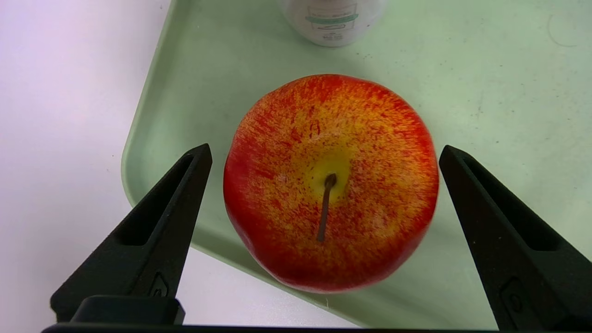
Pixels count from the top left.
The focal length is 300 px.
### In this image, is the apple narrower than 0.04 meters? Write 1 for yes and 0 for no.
0

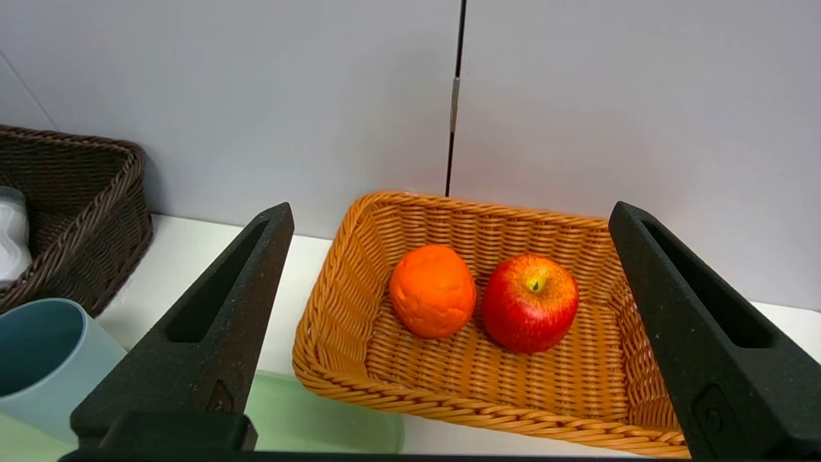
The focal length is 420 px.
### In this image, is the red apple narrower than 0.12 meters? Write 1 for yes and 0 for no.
1

